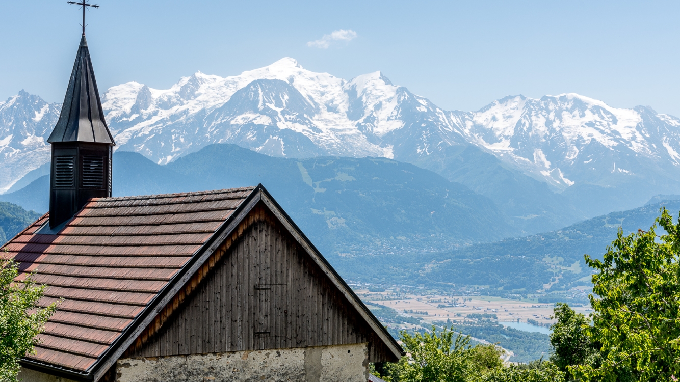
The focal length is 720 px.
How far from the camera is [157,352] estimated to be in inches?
477

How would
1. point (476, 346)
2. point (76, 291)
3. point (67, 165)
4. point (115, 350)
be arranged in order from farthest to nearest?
point (476, 346) > point (67, 165) > point (76, 291) > point (115, 350)

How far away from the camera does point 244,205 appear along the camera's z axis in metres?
12.9

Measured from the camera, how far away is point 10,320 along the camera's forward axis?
35.2 ft

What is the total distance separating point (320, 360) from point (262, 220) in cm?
305

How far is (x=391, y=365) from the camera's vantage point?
1916 inches

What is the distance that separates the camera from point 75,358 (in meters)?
11.8

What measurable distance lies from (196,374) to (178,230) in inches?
112

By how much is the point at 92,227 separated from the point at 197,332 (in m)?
5.43

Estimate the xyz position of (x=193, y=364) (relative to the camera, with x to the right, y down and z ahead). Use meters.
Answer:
(-2.54, 3.00, 12.55)

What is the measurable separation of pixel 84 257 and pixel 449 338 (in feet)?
96.7

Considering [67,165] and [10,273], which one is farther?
[67,165]

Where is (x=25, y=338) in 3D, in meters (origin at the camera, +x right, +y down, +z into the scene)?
(-4.73, 2.22, 10.88)

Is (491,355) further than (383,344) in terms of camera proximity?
Yes

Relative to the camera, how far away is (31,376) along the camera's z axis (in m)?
13.8

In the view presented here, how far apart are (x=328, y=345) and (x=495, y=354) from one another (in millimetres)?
55684

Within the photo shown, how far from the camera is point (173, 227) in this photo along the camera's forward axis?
46.4ft

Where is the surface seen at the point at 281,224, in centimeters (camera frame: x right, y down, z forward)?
(-109, 63, 1345)

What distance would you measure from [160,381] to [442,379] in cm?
2742

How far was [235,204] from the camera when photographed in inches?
528

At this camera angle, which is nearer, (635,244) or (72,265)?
(72,265)

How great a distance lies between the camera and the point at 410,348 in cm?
4134

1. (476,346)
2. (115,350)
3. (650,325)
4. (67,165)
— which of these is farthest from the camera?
(476,346)
